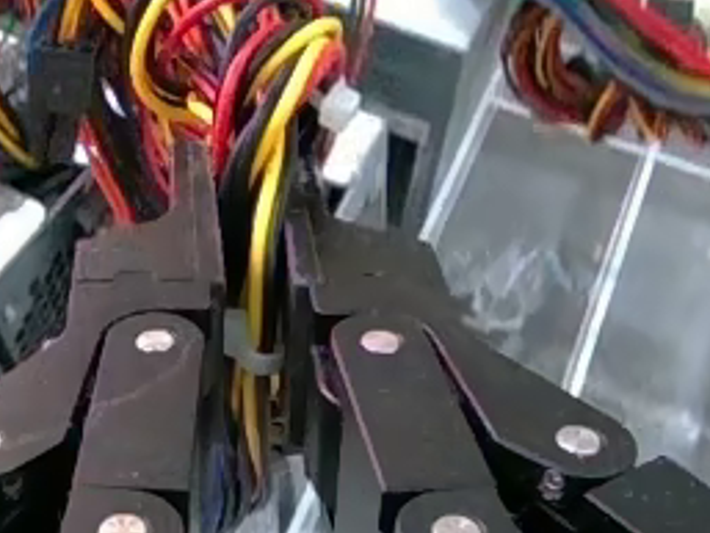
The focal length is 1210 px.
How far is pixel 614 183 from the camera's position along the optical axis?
1.890 ft

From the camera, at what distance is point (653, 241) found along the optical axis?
563 millimetres

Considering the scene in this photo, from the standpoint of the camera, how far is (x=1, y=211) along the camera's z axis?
0.37m

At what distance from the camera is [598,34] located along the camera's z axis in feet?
1.39

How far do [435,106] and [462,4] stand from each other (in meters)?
0.04

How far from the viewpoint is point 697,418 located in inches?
20.54

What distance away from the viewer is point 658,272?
555 millimetres

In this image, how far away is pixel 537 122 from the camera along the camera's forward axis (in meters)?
0.59

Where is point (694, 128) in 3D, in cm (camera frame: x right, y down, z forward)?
(12.1, -5.1, 45.8)

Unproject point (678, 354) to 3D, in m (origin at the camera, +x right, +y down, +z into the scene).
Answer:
(0.132, 0.036, 0.535)

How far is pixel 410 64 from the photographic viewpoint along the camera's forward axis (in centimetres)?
43.2

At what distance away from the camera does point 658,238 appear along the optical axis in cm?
56.4

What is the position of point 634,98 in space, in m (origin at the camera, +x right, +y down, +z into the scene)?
(0.098, -0.062, 0.450)
